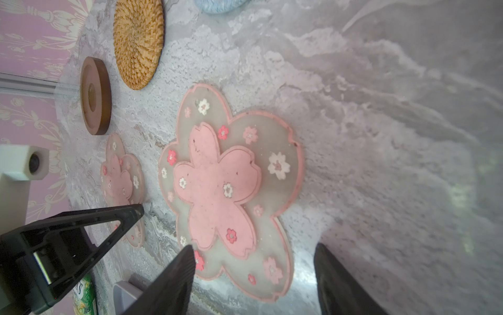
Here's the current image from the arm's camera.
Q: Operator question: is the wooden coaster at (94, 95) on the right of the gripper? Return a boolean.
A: false
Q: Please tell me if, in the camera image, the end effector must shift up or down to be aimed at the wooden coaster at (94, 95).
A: up
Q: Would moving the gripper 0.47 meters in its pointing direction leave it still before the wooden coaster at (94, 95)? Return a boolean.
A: false
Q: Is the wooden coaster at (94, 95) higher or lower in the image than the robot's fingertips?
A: higher
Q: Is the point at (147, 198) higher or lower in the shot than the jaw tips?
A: higher
